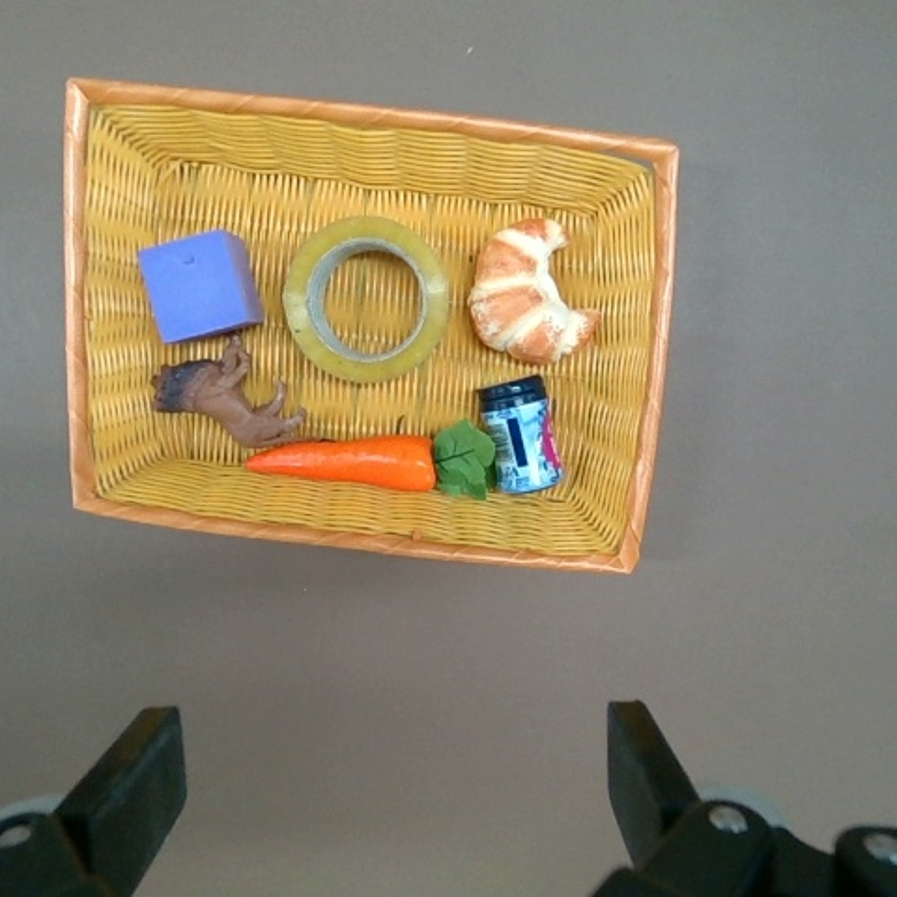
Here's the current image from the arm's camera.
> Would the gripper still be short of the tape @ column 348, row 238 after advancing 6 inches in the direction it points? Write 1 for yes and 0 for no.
1
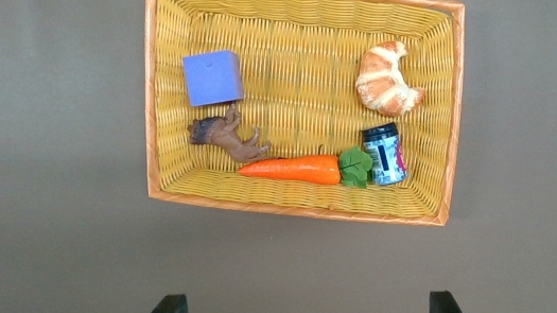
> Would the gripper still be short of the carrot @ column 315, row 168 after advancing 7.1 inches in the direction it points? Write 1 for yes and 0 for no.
1
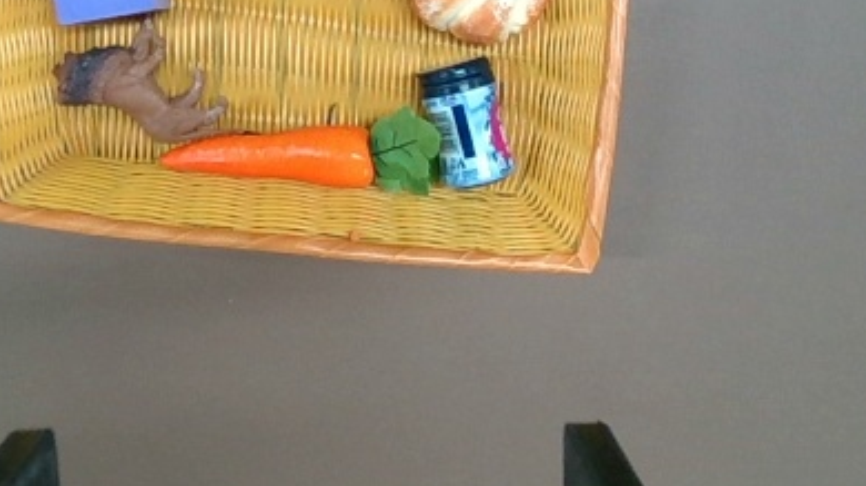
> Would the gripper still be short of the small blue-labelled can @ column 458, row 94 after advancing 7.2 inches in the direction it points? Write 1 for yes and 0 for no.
1
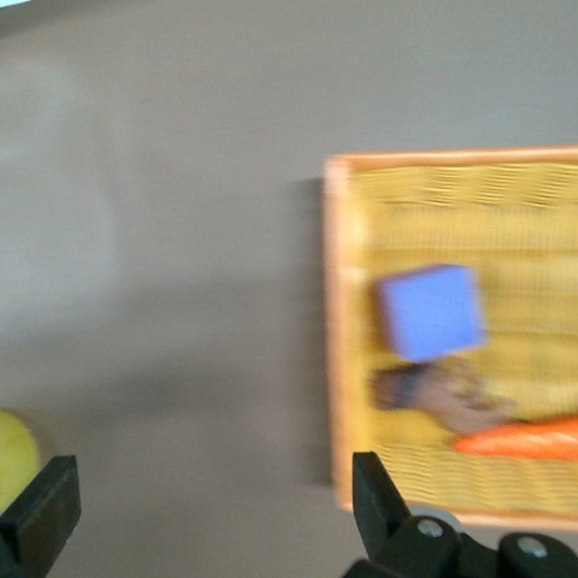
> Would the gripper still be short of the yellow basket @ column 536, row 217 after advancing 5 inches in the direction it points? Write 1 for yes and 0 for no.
1
